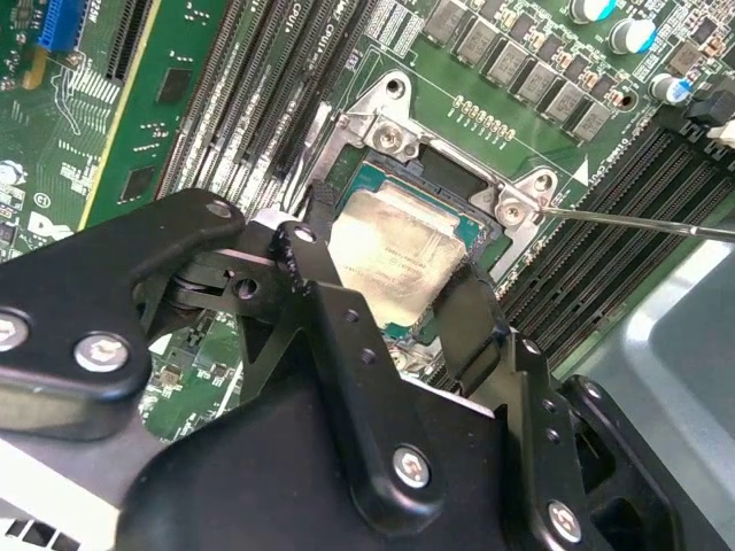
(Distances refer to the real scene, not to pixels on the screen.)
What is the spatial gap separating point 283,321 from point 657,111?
0.415 ft

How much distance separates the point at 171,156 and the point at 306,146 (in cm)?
4.1

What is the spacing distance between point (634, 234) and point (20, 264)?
0.168 metres

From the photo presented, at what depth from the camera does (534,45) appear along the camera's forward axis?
12.6 centimetres

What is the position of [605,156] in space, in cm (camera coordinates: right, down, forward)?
(7.6, -3.7, 14.2)

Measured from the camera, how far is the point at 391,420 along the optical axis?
67mm

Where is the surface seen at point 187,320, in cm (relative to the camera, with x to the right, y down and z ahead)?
(-3.8, 1.0, 9.7)

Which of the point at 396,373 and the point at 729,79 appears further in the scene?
the point at 729,79

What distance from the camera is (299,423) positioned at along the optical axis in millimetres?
67

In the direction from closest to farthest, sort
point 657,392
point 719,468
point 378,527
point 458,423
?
point 378,527 < point 458,423 < point 719,468 < point 657,392

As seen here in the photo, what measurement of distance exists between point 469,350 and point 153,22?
0.109 m

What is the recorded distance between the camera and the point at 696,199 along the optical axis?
5.81 inches

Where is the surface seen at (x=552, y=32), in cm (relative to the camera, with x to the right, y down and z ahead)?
(5.2, -6.7, 12.5)

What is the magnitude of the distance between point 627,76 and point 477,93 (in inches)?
1.72

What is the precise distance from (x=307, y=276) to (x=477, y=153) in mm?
76

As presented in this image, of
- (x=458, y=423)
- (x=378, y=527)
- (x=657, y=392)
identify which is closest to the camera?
(x=378, y=527)

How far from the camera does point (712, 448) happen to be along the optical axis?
0.421 ft

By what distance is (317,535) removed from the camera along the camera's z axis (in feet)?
0.179

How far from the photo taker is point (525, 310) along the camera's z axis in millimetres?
169

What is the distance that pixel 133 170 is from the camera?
0.122 meters

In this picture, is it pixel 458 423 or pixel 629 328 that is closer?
pixel 458 423

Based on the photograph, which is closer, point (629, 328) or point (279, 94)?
point (279, 94)

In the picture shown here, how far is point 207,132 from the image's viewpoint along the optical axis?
0.445 ft
